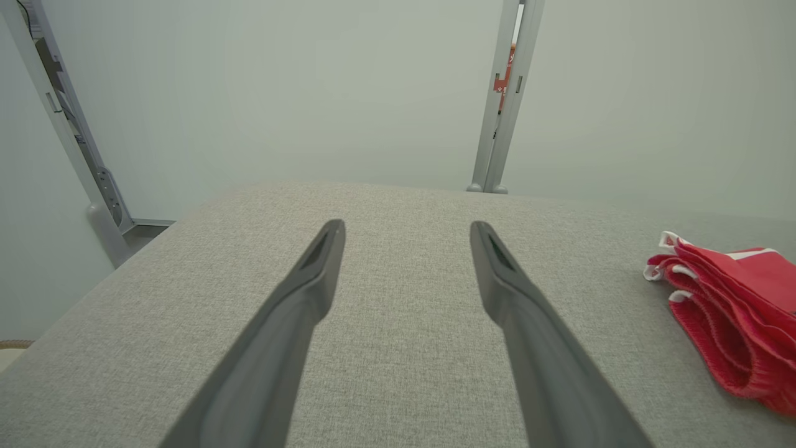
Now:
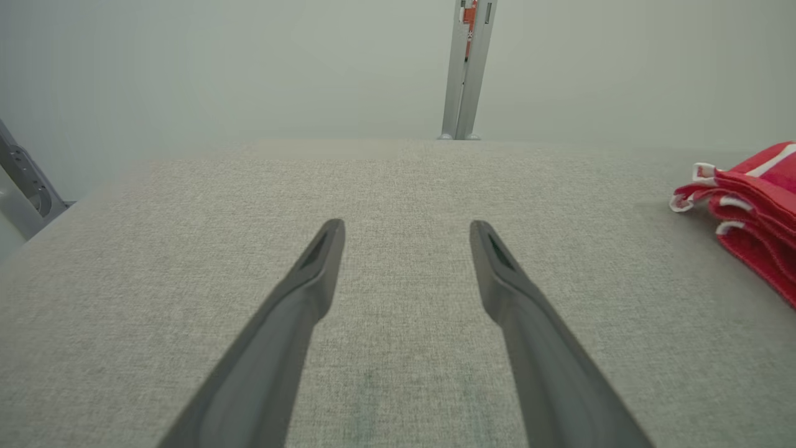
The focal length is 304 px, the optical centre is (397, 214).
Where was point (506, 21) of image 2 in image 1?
[535, 90]
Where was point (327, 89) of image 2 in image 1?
[373, 139]
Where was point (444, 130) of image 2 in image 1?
[474, 181]
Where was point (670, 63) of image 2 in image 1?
[689, 130]
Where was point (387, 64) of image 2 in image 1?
[427, 121]
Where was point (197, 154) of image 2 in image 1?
[274, 192]
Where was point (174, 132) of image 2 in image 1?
[237, 167]
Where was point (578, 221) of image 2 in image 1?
[592, 271]
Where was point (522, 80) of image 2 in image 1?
[548, 140]
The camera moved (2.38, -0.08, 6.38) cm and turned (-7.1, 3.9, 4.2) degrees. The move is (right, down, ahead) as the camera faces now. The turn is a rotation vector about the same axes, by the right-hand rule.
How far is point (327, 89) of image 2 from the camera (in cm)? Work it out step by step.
In image 1: (373, 139)
Lens distortion: small
With the camera's turn undone = (373, 139) rotated by (7.1, -3.9, -4.2) degrees = (344, 100)
Parallax in x = 344 - 327 = 17 px
Pixels from centre = 344 - 397 = -53 px
Depth = (focal length × move right - pixels from centre × move ahead) / parallax = (304 × 2.38 - (-53) × 6.38) / 17 = (723.52 - (-338.14)) / 17 = 1061.66 / 17 = 62.5 cm
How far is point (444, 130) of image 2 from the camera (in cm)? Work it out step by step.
In image 1: (474, 181)
Lens distortion: small
With the camera's turn undone = (474, 181) rotated by (7.1, -3.9, -4.2) degrees = (450, 138)
Parallax in y = 138 - 130 = 8 px, too small to triangulate
Depth by eye ≈ 70.3 cm
